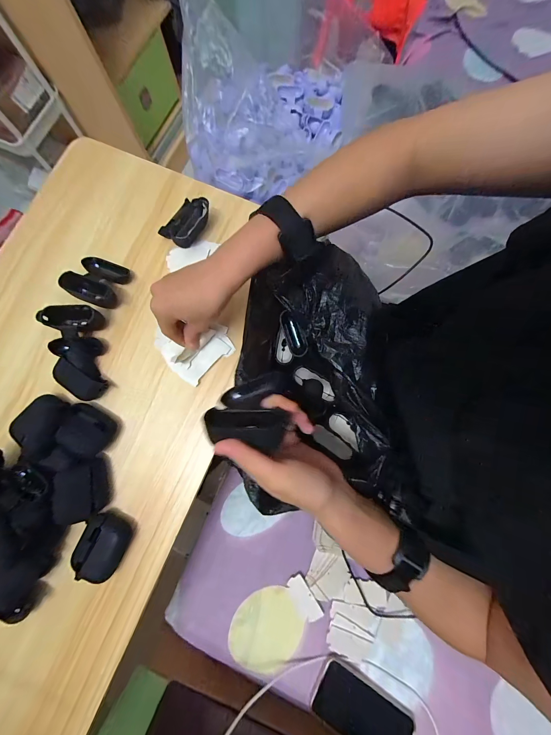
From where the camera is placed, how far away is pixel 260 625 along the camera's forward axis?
426mm

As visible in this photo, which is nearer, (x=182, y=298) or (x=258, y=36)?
(x=182, y=298)

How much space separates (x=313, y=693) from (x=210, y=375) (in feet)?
1.588

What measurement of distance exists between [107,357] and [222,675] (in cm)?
49.2

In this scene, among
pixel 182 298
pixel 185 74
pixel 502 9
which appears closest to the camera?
pixel 182 298

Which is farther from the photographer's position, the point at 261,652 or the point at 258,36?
the point at 258,36

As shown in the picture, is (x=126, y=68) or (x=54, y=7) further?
(x=126, y=68)

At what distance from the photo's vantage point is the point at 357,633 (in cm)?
43.0

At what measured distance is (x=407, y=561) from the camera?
9.23 inches

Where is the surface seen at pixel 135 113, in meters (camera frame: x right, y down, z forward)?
(-0.508, -0.925, 1.008)

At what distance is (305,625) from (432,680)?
0.687 ft

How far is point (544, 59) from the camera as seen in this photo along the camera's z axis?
25.31 inches

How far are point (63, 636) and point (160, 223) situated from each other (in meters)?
0.515

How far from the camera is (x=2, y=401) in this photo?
0.378 m

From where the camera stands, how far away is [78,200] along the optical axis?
41.5 centimetres

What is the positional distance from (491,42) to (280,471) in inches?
42.16

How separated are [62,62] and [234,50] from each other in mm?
627

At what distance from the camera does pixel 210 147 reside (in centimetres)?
62.7

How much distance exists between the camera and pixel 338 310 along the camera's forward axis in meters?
0.339

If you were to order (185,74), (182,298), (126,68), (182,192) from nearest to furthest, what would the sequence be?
(182,298) < (182,192) < (185,74) < (126,68)

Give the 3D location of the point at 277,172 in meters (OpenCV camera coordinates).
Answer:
(0.005, -0.423, 0.602)

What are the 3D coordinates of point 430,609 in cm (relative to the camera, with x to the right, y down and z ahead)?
(13.5, 21.1, 24.1)

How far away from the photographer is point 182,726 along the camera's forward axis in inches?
13.49
